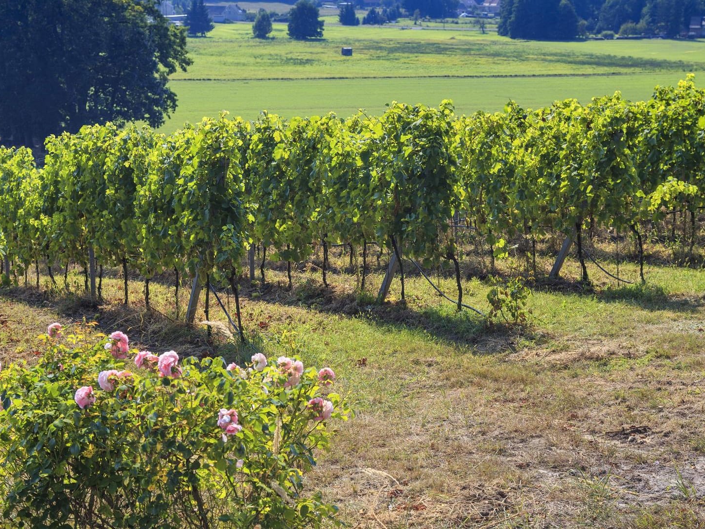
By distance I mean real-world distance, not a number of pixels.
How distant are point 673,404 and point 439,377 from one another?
2322 mm

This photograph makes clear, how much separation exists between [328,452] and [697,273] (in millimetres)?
8718

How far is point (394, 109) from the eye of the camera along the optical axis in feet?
40.2

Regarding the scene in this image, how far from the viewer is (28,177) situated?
1600cm

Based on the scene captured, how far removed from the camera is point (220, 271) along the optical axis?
10865mm

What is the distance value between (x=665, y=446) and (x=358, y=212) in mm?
6642

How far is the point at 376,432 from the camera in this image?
760cm

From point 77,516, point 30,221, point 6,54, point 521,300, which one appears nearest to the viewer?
point 77,516

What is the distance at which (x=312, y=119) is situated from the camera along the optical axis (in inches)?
569

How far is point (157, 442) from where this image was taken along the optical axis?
4965mm

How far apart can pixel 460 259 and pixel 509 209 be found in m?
1.24

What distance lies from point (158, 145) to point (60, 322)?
2785mm

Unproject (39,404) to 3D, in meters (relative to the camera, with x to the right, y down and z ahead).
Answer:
(-1.79, 0.80, 5.03)

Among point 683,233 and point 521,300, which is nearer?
point 521,300

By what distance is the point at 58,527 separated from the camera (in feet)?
16.7

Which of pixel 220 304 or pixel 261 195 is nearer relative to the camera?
pixel 220 304

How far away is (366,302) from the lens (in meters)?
12.5

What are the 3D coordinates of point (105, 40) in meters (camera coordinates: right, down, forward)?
(-11.35, -10.31, 40.51)

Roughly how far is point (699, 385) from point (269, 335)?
5.10 meters

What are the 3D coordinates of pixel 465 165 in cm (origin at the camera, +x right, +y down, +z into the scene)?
(206, -180, 1599)

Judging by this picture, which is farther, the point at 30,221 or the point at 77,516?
the point at 30,221

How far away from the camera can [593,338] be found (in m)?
10.0

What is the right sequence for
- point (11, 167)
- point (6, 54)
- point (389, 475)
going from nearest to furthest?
point (389, 475), point (11, 167), point (6, 54)
